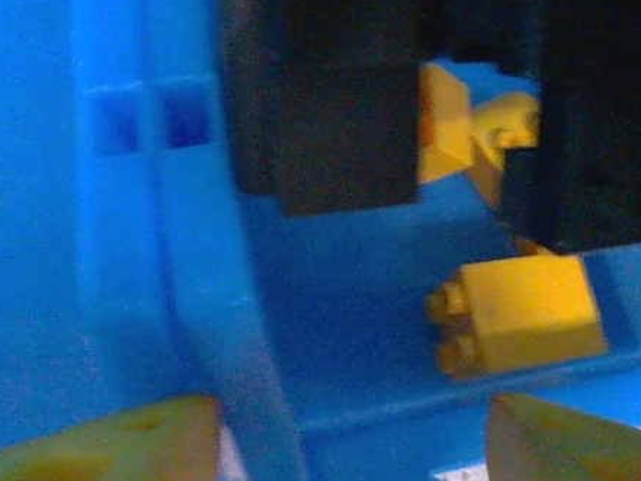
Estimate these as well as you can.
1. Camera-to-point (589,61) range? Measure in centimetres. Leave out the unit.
5.2
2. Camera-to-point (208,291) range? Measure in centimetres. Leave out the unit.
8.1
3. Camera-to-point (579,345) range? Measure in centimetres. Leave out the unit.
16.0
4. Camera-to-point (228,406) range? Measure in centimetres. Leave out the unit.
9.6
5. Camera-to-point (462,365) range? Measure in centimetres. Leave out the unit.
16.5
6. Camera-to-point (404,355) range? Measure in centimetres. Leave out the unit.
18.5
